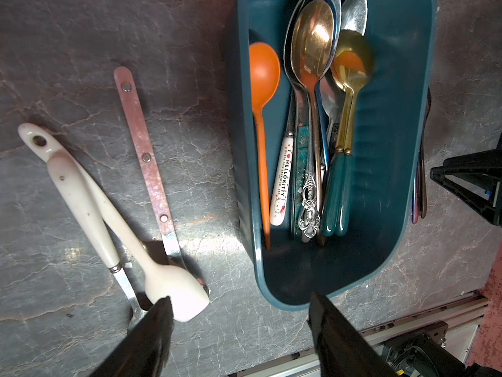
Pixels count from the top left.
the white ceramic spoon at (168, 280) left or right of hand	Left
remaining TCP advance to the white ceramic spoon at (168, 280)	5.6 cm
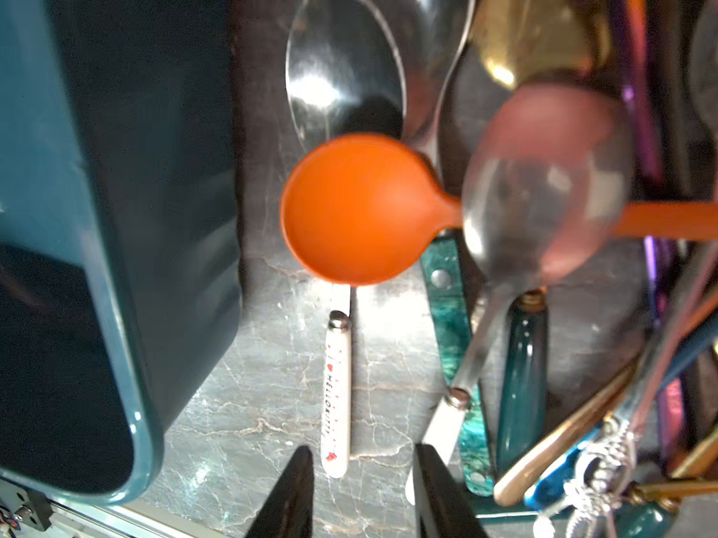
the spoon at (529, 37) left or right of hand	Right
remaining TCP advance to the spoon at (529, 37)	3.0 cm
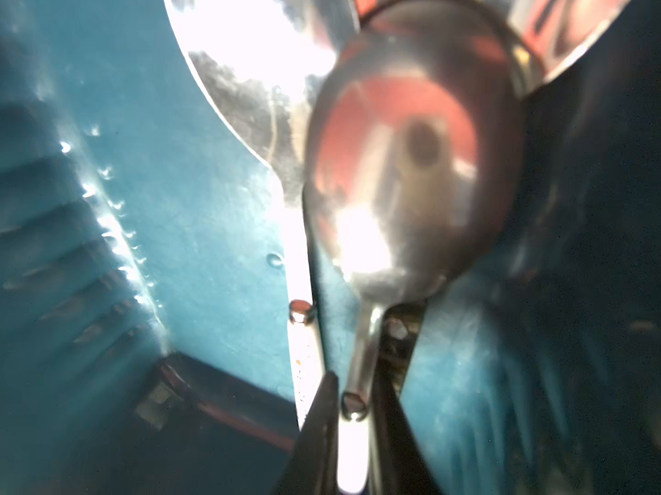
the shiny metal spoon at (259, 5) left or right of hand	Left
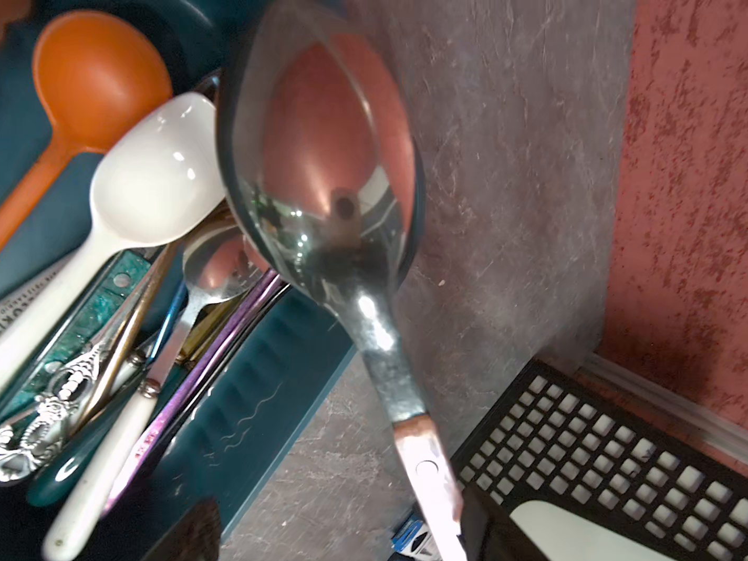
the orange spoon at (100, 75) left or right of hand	Left
